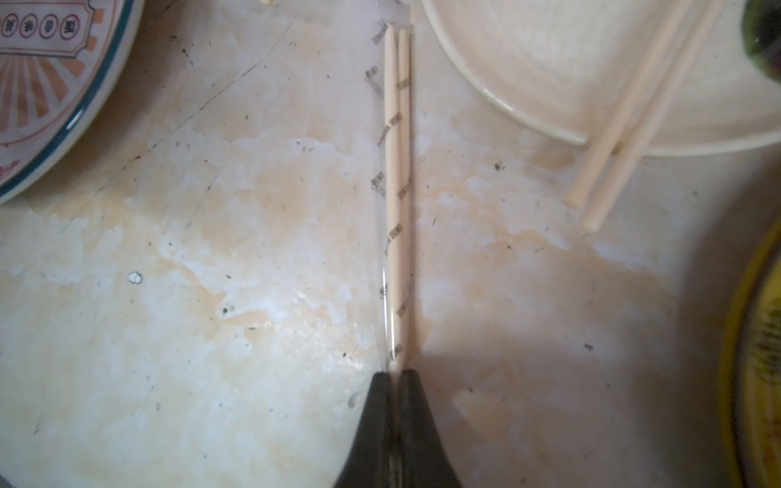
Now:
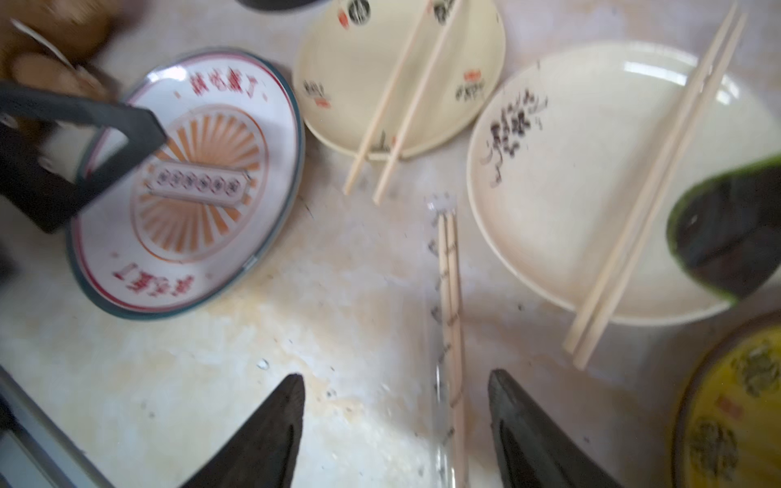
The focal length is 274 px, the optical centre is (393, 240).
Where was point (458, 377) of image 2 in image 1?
[404, 274]
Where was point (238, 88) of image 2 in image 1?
out of view
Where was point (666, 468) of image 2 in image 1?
[704, 376]
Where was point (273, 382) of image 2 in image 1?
[149, 300]
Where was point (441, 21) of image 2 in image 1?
out of view
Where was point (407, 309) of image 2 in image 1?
[331, 184]
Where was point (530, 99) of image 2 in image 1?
out of view
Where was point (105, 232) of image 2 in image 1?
out of view
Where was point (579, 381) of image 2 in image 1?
[582, 266]
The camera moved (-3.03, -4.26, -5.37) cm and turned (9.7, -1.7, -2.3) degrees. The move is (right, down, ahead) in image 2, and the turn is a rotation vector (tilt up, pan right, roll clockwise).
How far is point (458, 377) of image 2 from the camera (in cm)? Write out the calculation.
In image 1: (404, 274)
Lens distortion: small, but non-square pixels can throw off triangulation
Estimated depth: about 15.5 cm
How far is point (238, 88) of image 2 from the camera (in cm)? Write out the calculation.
In image 1: out of view, so can't triangulate
Estimated depth: about 22.7 cm
